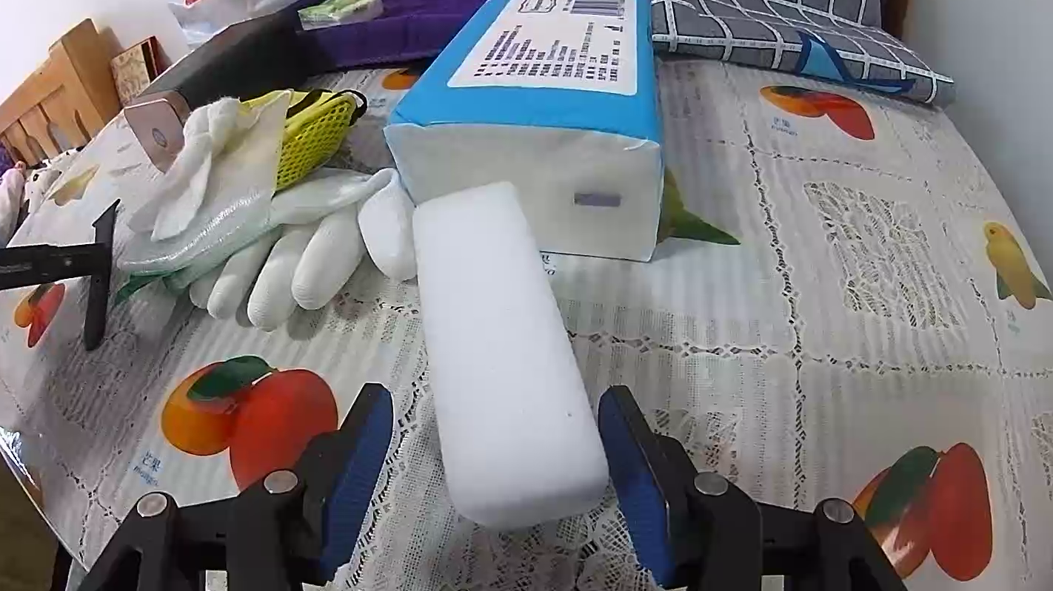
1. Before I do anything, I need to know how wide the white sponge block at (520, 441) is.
About 3.3 centimeters
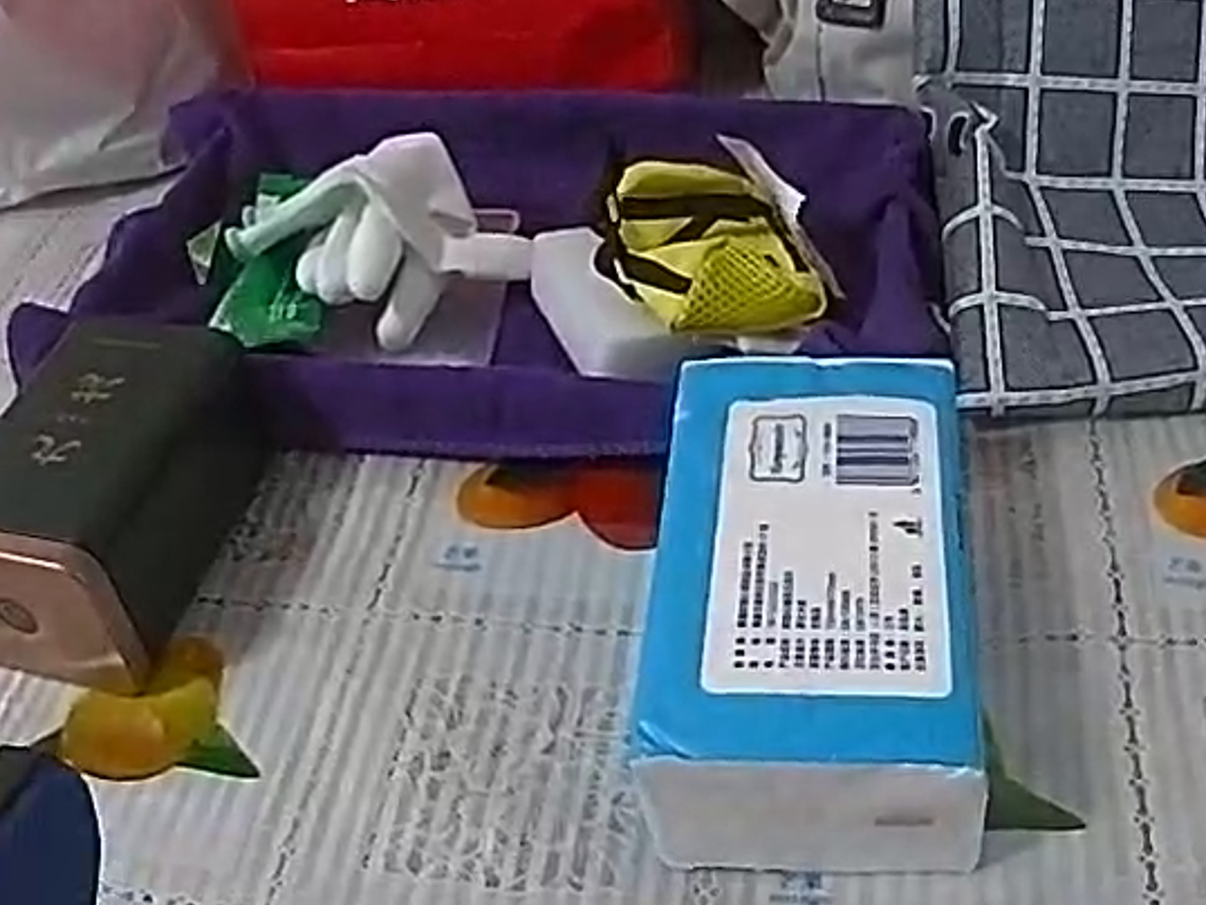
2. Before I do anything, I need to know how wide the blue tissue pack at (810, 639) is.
About 8.6 centimeters
